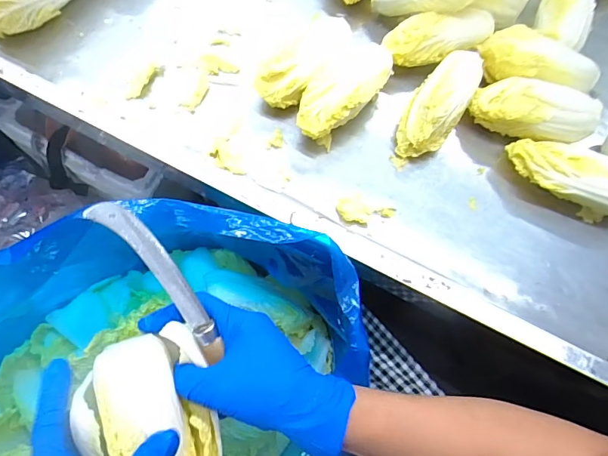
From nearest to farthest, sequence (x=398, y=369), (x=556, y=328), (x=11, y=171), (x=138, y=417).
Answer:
(x=138, y=417) < (x=556, y=328) < (x=398, y=369) < (x=11, y=171)

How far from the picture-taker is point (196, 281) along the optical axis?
0.440 m

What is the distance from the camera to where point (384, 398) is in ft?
0.975

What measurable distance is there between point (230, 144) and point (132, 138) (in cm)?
9.6

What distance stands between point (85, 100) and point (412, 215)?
0.347m

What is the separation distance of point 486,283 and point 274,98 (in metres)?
0.265

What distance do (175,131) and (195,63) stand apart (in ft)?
0.303

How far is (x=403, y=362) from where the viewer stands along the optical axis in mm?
438

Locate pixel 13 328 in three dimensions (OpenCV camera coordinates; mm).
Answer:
(-321, 111, 441)

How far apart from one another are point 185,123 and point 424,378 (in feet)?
1.145

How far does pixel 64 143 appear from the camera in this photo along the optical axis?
2.538 feet

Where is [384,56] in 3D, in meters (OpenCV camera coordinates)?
(0.079, -0.171, 0.429)

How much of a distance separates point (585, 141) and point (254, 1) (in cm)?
39.3

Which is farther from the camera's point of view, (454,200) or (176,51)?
(176,51)

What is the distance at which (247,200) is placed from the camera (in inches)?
14.69

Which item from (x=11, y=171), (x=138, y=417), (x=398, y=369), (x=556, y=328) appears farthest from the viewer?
(x=11, y=171)

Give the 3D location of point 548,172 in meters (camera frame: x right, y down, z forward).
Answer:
(0.217, -0.050, 0.398)

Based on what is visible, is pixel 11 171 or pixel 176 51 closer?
pixel 176 51

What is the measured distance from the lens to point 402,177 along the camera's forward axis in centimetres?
42.6

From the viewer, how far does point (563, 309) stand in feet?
1.292

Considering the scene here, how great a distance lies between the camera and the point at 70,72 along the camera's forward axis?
440mm

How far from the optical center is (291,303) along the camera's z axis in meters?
0.458
